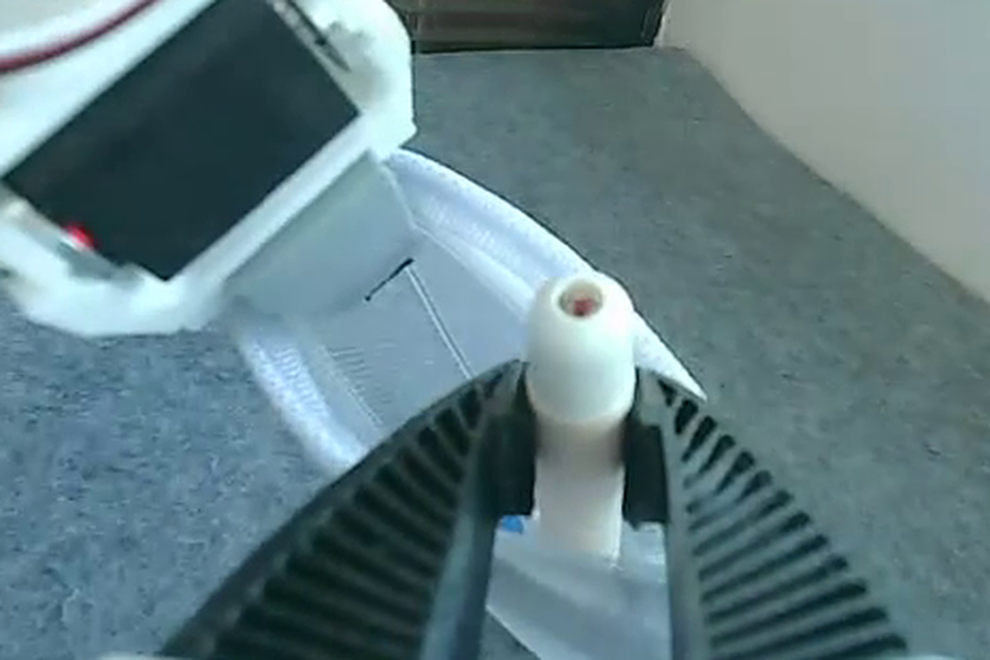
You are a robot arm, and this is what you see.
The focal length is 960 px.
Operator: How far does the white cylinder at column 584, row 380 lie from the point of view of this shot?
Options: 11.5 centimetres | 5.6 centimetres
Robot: 11.5 centimetres
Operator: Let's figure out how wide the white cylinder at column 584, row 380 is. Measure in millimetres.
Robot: 11 millimetres
